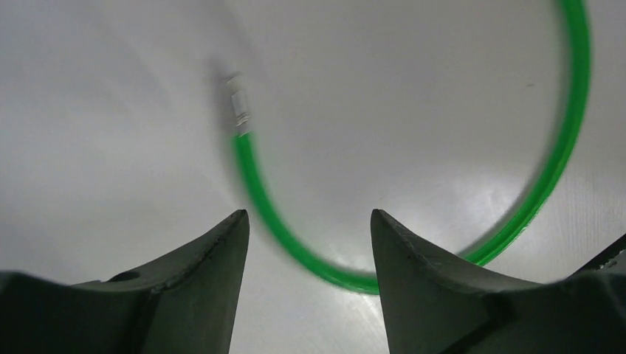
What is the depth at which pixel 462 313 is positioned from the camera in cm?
6.0

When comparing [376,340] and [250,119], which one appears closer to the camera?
[250,119]

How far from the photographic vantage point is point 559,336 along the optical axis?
0.041 m

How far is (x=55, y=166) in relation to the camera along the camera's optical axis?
0.161 m

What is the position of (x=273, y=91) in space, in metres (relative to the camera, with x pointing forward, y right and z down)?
(0.185, -0.024, -0.050)

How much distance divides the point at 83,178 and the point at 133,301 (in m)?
0.148

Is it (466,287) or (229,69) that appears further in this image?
(229,69)

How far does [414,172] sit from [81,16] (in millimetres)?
219

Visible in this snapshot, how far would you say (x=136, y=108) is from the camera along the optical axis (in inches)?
6.47

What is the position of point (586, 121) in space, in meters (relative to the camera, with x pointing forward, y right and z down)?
(0.290, 0.250, -0.052)

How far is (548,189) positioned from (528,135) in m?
0.061

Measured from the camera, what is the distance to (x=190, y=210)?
19.3cm

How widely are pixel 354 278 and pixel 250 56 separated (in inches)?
7.15

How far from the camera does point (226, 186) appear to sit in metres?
0.195

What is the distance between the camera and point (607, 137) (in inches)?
12.18

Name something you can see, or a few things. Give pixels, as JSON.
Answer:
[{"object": "cable", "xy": [310, 254]}]

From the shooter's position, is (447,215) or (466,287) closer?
(466,287)

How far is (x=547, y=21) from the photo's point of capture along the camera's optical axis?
235 millimetres
